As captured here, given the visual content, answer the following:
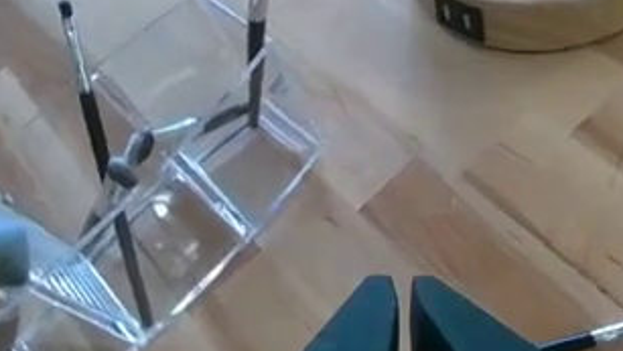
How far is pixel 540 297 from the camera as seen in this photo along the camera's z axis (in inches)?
10.05

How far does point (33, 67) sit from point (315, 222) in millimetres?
226

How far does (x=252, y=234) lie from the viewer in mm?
311

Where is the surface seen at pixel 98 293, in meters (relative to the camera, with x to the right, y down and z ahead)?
(-0.102, 0.057, 0.321)

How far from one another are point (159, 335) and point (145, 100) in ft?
0.456

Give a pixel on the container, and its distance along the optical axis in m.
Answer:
[96,256], 0.331 m

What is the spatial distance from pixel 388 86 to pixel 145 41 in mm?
158

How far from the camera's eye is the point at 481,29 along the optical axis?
12.19 inches

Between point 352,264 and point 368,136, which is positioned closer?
point 352,264

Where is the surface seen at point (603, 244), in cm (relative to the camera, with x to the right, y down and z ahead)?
(11.8, 2.8, 25.7)

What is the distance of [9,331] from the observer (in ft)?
1.068

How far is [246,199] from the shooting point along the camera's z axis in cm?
32.1

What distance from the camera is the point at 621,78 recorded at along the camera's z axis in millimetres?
290

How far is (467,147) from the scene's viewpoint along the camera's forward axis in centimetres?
29.8

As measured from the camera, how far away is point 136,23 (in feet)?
1.341

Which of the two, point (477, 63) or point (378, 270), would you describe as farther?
point (477, 63)

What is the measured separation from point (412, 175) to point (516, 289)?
0.232 feet

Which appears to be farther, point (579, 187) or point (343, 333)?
point (579, 187)
